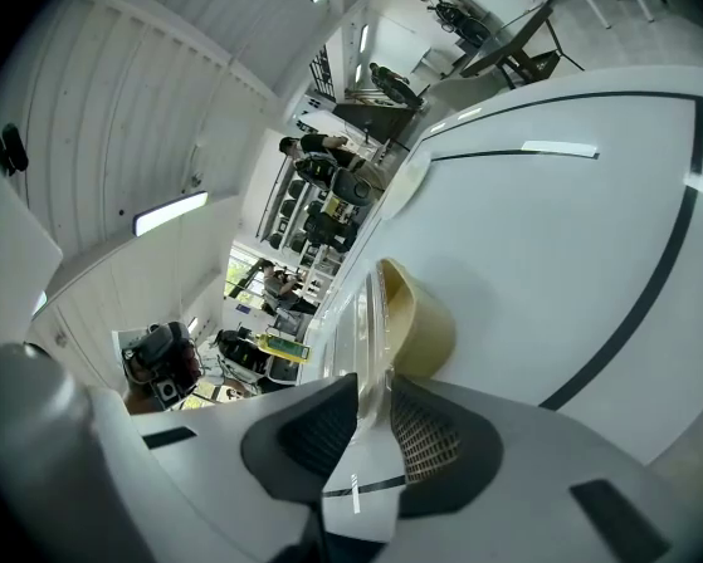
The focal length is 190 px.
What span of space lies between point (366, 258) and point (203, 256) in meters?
4.314

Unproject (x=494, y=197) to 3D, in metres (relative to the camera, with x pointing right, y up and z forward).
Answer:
(0.114, 0.068, 0.121)

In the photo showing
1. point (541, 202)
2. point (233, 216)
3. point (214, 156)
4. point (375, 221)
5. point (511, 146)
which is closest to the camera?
point (541, 202)

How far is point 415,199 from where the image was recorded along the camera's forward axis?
0.269m

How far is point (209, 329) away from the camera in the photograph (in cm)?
468.7

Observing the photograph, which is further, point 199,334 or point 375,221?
point 199,334

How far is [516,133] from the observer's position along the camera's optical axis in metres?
0.110

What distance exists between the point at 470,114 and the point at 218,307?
598.8 cm

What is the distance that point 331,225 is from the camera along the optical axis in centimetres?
288.9

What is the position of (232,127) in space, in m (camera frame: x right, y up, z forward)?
(-1.949, 2.403, 2.289)

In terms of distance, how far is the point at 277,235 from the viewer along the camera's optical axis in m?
3.484

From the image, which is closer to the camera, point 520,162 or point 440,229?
point 520,162

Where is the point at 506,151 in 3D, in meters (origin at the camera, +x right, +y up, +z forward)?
(0.137, 0.119, 0.119)

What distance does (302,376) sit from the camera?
529mm

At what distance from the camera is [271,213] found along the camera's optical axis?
3.262 metres

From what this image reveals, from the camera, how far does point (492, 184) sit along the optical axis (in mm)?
127

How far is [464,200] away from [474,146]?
88 mm

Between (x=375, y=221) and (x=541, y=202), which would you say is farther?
(x=375, y=221)

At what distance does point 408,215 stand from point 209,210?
3.824m

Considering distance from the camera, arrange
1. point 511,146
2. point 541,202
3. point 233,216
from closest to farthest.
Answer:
point 541,202 < point 511,146 < point 233,216

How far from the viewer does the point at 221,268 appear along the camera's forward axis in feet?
13.783

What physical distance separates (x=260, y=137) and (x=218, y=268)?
3.038 m

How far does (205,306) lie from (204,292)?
0.773 metres
